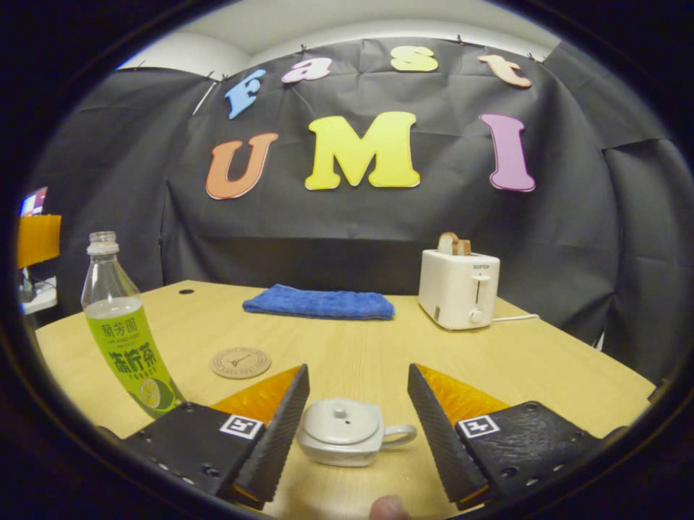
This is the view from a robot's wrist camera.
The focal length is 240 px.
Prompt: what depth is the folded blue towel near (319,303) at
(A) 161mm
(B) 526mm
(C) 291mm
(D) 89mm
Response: B

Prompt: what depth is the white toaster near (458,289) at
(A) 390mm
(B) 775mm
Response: A

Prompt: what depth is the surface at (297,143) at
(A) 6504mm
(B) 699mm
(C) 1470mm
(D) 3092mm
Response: B

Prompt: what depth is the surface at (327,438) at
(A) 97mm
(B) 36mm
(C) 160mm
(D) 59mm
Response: A

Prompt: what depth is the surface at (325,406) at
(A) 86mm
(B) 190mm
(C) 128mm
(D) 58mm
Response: C

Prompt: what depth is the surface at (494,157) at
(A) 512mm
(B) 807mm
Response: A

